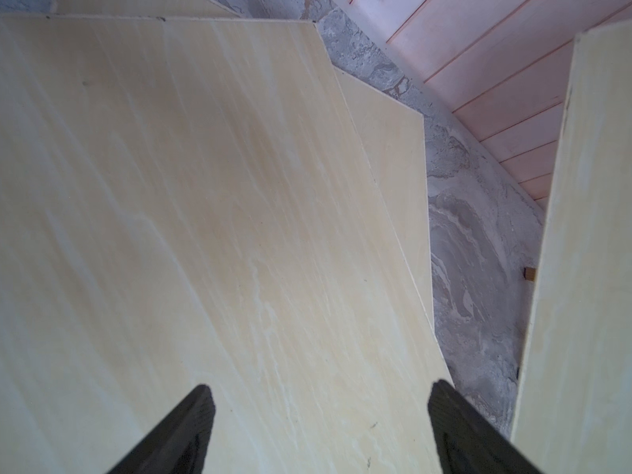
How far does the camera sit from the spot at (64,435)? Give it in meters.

0.111

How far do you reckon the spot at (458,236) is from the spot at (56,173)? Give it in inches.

15.2

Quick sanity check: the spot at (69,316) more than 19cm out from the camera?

No.

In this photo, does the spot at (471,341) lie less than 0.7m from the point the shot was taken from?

Yes.

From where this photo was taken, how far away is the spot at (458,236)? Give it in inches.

13.9

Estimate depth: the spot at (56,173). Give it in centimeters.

12.4

